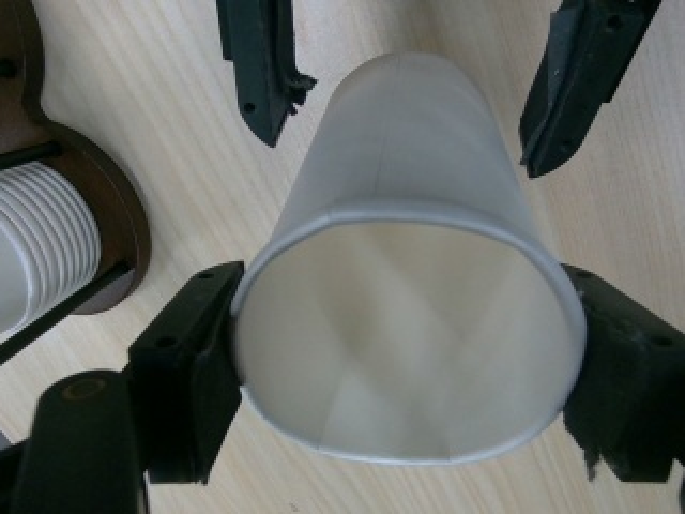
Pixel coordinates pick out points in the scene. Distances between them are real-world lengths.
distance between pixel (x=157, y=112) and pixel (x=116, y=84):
22 millimeters
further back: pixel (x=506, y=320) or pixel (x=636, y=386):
pixel (x=506, y=320)
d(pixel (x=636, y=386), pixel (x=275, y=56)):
96 millimeters
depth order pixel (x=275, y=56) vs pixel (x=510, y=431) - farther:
pixel (x=275, y=56)
